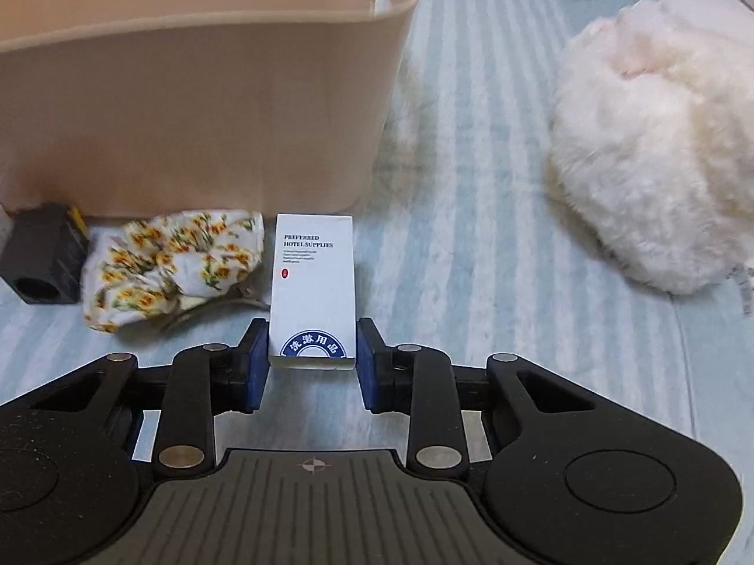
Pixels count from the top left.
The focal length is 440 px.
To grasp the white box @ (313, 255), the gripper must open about 1.0 inches.
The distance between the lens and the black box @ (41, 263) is 6.6 inches.
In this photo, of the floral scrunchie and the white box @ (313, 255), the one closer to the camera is the white box.
